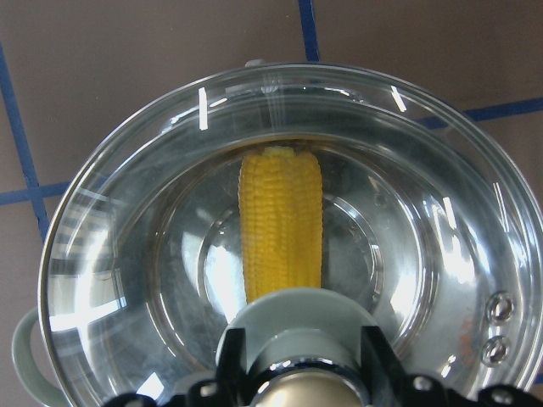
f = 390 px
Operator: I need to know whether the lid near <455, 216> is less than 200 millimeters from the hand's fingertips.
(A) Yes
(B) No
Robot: A
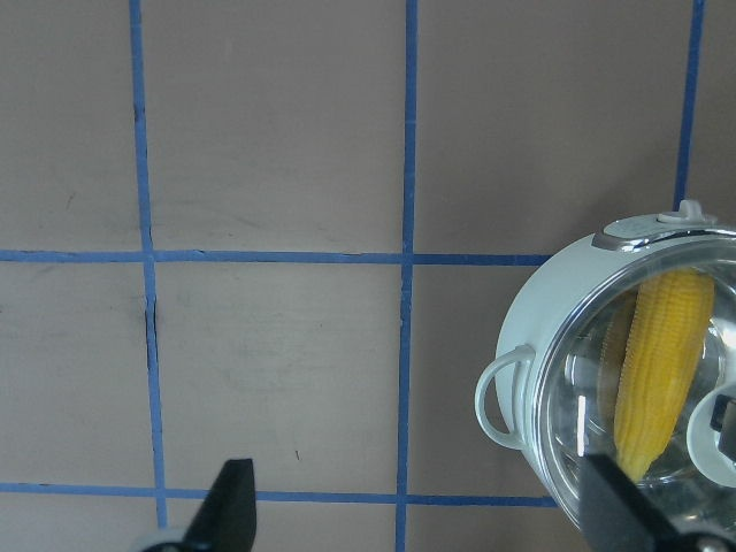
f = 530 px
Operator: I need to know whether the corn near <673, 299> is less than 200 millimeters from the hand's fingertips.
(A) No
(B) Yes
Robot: A
